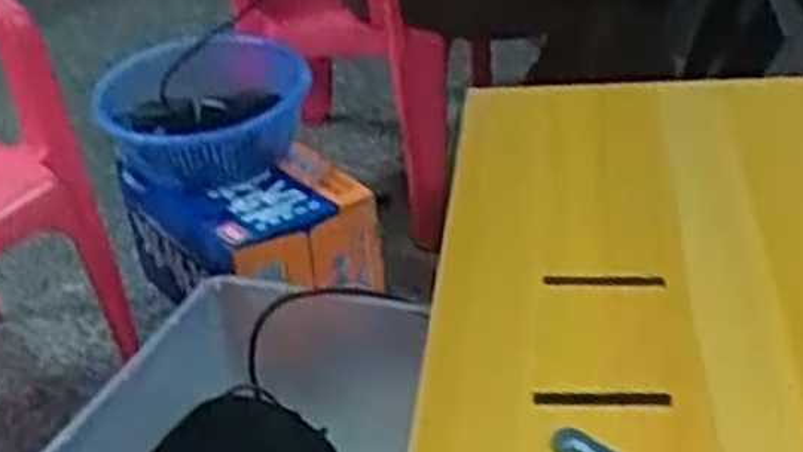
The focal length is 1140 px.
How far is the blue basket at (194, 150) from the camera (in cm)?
151.6
